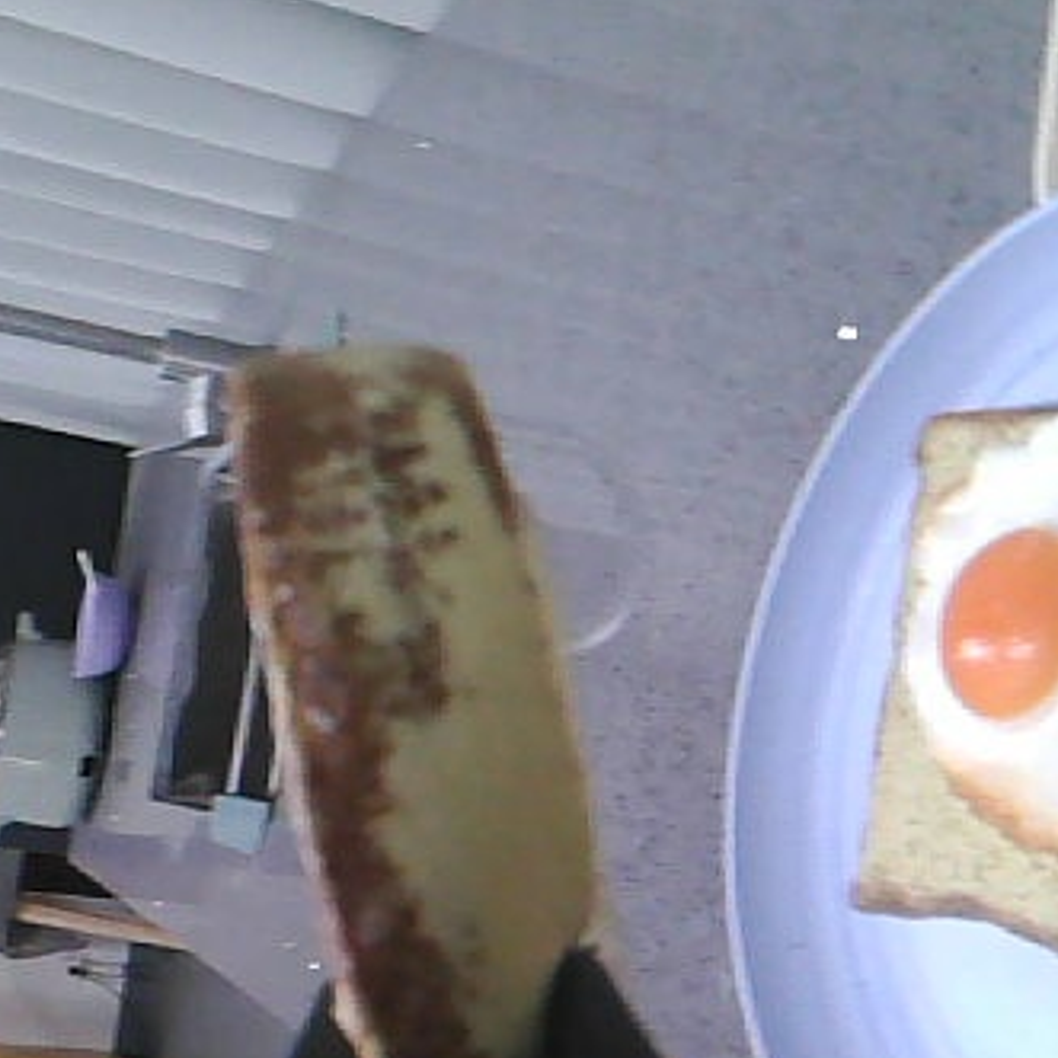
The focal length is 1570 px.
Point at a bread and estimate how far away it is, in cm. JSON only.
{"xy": [439, 807], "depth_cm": 8.9}
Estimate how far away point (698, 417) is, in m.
0.52
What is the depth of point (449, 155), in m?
0.86
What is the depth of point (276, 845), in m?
1.03
